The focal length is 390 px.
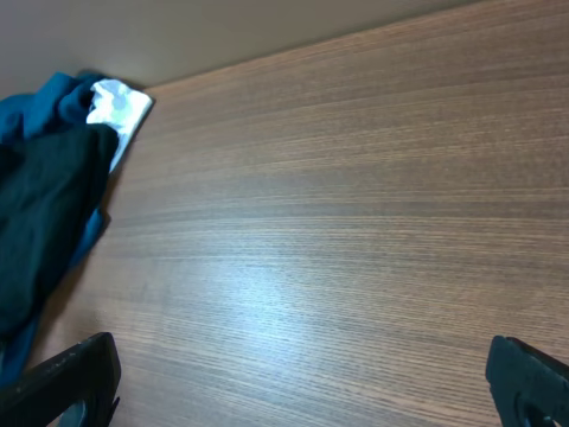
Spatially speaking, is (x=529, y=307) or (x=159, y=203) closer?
(x=529, y=307)

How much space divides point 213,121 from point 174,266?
195 millimetres

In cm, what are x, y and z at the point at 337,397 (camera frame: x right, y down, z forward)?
(4.1, 14.2, 29.4)

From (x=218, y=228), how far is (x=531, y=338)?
0.308m

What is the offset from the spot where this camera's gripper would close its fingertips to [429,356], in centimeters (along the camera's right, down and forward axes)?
(9.9, 6.9, 17.6)

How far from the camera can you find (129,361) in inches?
16.52

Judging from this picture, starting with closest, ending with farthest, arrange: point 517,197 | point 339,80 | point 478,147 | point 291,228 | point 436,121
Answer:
point 517,197 → point 478,147 → point 436,121 → point 291,228 → point 339,80

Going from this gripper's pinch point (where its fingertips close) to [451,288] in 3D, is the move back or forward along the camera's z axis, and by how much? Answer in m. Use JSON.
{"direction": "forward", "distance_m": 0.186}

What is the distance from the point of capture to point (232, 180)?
44.7 cm

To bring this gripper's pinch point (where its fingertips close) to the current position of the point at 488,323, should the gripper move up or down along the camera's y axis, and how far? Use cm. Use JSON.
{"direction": "down", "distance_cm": 4.2}

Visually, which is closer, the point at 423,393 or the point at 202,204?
the point at 423,393

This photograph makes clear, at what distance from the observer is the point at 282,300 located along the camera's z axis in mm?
351

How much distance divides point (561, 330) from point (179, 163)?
1.452 feet

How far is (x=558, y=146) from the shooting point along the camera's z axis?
0.915ft

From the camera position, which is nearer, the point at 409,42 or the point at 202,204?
the point at 409,42

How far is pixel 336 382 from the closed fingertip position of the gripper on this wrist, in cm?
22.9

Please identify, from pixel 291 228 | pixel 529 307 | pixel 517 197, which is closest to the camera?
pixel 529 307

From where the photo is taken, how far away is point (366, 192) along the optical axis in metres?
0.350

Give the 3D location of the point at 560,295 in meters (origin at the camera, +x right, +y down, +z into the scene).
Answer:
(0.185, 0.055, 0.243)

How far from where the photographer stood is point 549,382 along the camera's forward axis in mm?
70

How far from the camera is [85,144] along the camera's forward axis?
0.561m

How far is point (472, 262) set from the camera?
0.280 metres

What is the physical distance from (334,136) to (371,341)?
205 millimetres

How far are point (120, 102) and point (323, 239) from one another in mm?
426

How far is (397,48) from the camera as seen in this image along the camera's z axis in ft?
1.312

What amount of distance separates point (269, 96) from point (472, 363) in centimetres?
36.1

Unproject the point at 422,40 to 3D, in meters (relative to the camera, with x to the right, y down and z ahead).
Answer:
(0.143, -0.178, 0.386)
